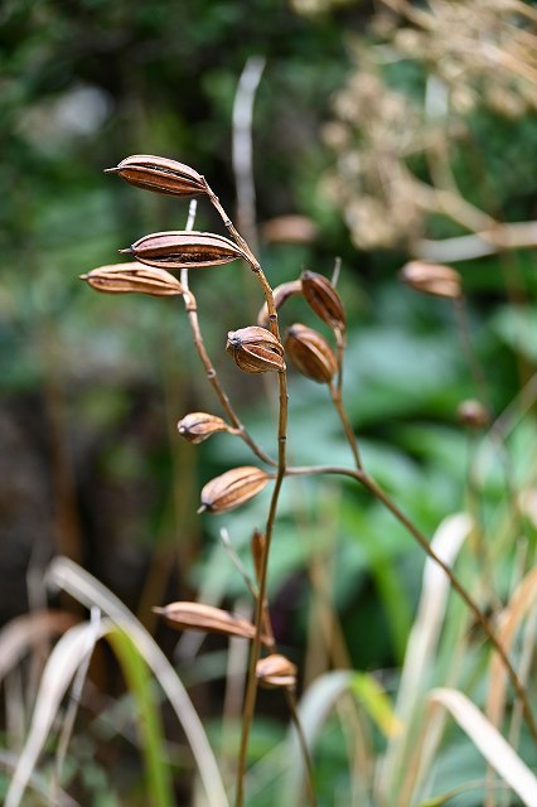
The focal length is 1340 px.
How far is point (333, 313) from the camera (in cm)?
40.5
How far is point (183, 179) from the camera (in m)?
0.358
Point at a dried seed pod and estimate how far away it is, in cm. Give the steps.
Pixel: (184, 250)
Edge pixels: (120, 250), (241, 250)
Span in pixels = 241 − 120 = 121 px
Real span ≈ 3.1 cm
Distance from the camera = focal length × real span ÷ span in pixels = 1340 × 3.1 ÷ 121 = 34.3 cm
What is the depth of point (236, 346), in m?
0.337
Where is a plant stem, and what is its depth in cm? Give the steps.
Pixel: (208, 363)
Edge pixels: (190, 202), (269, 464)
Span in pixels = √((269 − 190)² + (464 − 202)²) = 274 px
Real span ≈ 7.8 cm
Distance from the camera = focal length × real span ÷ span in pixels = 1340 × 7.8 ÷ 274 = 38.1 cm
